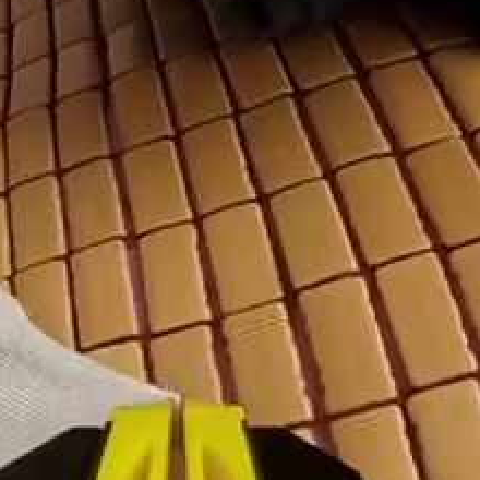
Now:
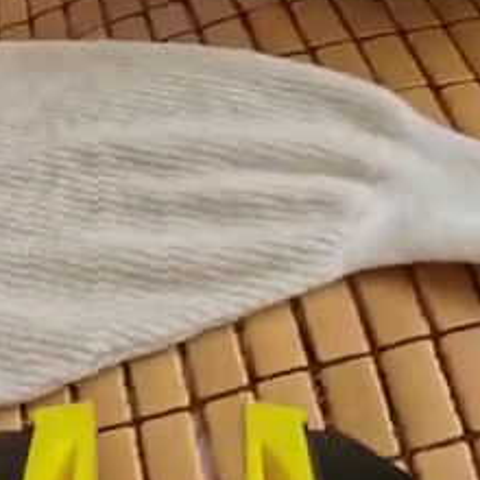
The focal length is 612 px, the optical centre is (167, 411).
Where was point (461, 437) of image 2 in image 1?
out of view
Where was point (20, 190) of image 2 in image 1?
out of view
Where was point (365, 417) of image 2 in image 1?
out of view
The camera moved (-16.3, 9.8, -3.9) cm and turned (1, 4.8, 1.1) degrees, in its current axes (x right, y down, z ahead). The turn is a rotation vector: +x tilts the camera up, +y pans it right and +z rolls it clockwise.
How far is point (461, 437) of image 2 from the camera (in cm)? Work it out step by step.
Match in image 1: out of view, so can't triangulate
Estimated depth ≈ 21.6 cm
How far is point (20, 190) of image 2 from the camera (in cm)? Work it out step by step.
Match in image 1: out of view, so can't triangulate
Estimated depth ≈ 30.1 cm
